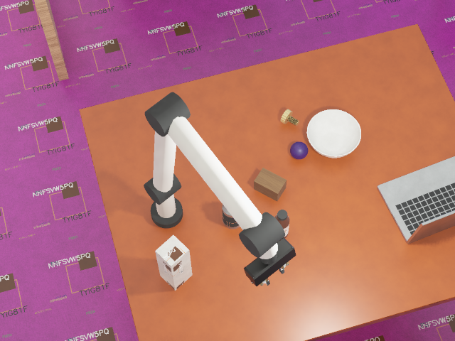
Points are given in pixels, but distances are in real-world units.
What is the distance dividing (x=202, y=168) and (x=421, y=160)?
1.009 m

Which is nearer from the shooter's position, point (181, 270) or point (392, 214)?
point (181, 270)

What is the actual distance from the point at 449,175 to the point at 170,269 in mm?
936

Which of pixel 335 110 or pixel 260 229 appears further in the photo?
pixel 335 110

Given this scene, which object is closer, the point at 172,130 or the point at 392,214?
the point at 172,130

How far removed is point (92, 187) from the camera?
3671 millimetres

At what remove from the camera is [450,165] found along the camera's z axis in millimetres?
2897

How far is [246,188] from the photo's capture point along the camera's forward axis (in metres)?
2.880

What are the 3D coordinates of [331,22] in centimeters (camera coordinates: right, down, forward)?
(45.2, -64.4, 402.9)

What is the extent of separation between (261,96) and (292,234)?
0.498m

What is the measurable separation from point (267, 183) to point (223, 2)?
1.487m

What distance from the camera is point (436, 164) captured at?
9.511ft

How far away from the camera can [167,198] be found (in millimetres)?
2664

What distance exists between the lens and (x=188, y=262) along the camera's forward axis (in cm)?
264.2

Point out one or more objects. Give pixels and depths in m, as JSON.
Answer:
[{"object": "box", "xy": [174, 262], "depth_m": 2.560}, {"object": "bowl", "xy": [333, 133], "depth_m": 2.964}]

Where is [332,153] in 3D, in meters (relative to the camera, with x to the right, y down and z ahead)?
(0.331, -0.055, 2.928)

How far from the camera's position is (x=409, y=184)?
2868 millimetres

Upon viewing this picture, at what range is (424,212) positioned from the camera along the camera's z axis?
2.823m
